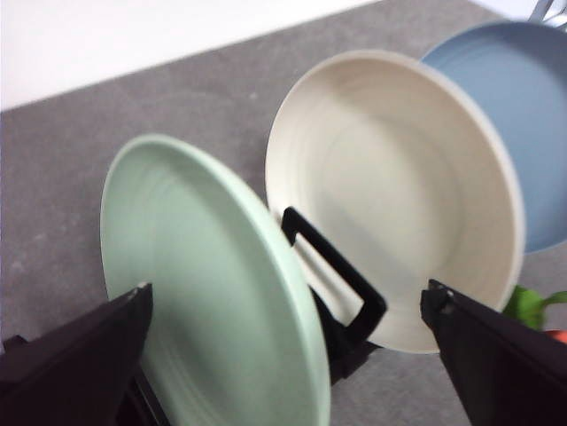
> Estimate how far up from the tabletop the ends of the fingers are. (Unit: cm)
The tips are 20 cm up.
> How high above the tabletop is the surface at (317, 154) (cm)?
Its height is 11 cm.
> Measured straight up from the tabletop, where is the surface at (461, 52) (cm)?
It's 15 cm up.
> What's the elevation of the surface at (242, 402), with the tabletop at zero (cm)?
It's 7 cm up.
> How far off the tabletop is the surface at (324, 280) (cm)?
It's 4 cm up.
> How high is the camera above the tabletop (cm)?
It's 32 cm up.
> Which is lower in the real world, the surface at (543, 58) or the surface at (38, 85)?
The surface at (38, 85) is lower.
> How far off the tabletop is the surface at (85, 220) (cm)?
It's 0 cm up.
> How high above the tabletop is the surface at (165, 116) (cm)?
Its height is 0 cm.
